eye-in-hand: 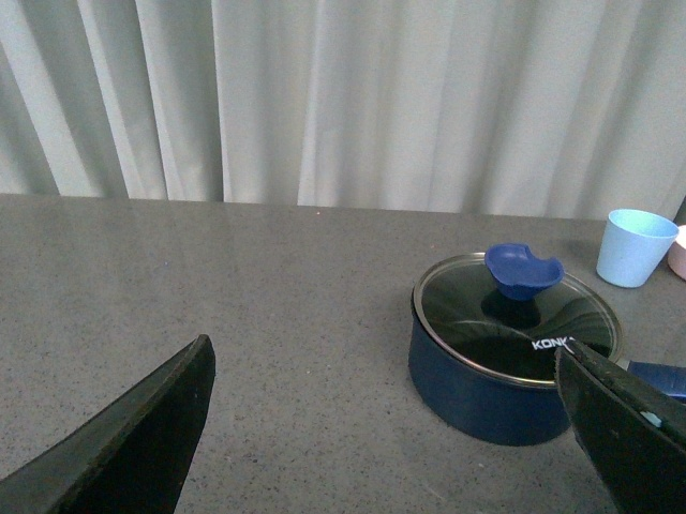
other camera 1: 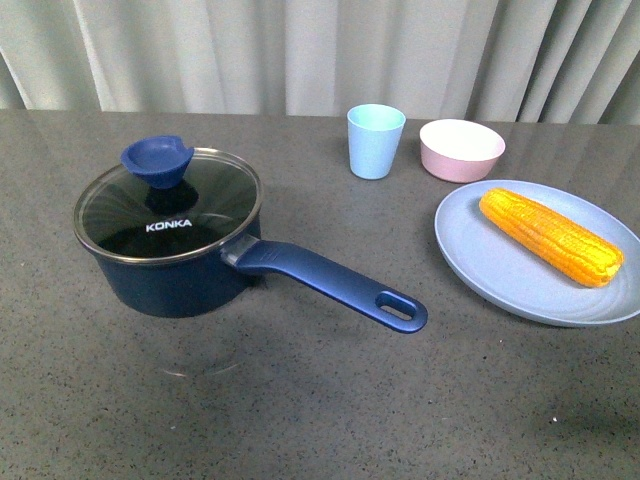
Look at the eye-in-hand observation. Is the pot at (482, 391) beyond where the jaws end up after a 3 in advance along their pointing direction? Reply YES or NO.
YES.
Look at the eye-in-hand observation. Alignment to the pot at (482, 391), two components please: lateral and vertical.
Right: 3.8 in and down: 6.8 in.
